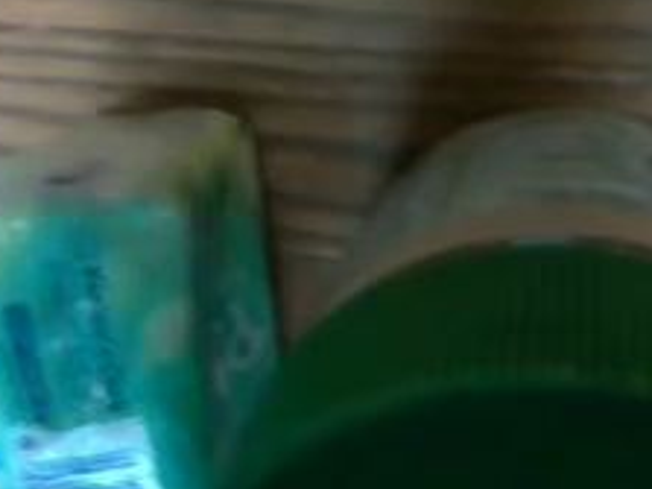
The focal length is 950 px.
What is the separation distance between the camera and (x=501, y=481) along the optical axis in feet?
0.210

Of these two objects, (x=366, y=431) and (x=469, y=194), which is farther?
(x=469, y=194)

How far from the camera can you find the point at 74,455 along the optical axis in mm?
116

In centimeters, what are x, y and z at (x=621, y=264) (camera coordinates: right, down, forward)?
(2.5, 0.2, 7.8)

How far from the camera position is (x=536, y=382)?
62 mm

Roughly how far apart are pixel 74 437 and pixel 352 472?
0.192ft

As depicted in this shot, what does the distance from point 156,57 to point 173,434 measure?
2.51 inches

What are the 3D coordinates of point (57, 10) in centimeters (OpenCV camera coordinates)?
(-4.2, -3.7, 15.5)

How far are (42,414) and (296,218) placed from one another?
0.183 feet

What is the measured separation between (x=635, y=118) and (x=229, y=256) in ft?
0.209

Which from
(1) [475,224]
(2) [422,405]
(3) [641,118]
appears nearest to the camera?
(2) [422,405]

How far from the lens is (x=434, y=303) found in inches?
2.98

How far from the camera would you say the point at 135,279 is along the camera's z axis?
0.371 feet

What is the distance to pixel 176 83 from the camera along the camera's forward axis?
15.5 centimetres

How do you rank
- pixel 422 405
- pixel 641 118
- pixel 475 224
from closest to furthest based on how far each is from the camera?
pixel 422 405
pixel 475 224
pixel 641 118

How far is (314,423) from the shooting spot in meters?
0.068

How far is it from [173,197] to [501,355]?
6.3 centimetres

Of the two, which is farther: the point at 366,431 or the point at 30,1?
the point at 30,1

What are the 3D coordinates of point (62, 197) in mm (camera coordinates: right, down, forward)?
(-29, -6, 113)

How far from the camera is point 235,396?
0.456 feet

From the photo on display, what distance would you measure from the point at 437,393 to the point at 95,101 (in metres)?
0.111

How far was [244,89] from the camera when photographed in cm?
15.3

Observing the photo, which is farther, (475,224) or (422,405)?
(475,224)
